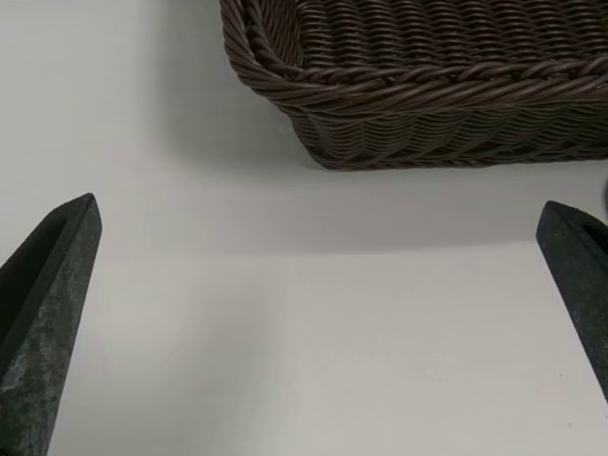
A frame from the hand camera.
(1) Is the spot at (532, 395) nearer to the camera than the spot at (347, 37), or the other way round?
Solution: the spot at (532, 395)
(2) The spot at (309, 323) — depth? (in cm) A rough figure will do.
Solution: 28 cm
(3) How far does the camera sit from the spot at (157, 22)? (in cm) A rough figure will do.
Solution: 39 cm
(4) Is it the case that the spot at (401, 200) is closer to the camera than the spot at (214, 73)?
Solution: yes
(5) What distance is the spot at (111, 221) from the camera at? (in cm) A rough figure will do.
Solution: 31 cm
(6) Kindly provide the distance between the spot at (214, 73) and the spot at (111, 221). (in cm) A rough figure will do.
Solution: 12 cm
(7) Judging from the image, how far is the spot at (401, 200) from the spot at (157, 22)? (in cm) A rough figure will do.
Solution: 21 cm
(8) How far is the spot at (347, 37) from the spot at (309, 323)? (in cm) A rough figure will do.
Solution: 18 cm
